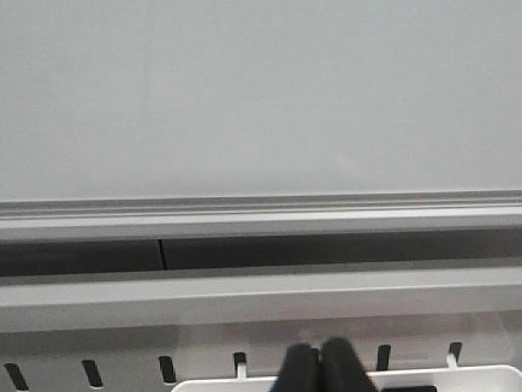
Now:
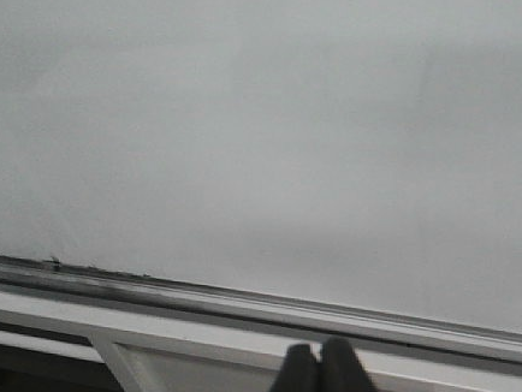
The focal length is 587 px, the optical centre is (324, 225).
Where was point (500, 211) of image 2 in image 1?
[158, 5]
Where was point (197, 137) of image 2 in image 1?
out of view
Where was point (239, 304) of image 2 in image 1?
out of view
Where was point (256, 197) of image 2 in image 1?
out of view
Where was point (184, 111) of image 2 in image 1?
out of view
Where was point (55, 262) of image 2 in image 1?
out of view
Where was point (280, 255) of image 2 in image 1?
out of view
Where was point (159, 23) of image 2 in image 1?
out of view
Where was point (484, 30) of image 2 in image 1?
out of view
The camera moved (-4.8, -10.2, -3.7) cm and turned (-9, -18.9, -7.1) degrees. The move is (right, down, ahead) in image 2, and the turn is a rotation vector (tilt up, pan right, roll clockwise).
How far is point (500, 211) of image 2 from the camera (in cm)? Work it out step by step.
Same point in image 1: (158, 5)
Lens distortion: small
With the camera's turn undone = (158, 5) rotated by (9, 18.9, 7.1) degrees = (386, -107)
Disparity in y = -107 - 211 = -318 px
Pixels from centre = -107 - 225 = -332 px
Depth = (focal length * move down - pixels from centre * move ahead) / disparity = (587 * (-10.2) - (-332) * (-3.7)) / (-318) = (-5987.4 - 1228.4) / (-318) = -7215.8 / (-318) = 22.7 cm
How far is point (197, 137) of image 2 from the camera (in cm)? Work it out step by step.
Same point in image 1: out of view, so can't triangulate
Depth ≈ 24.2 cm
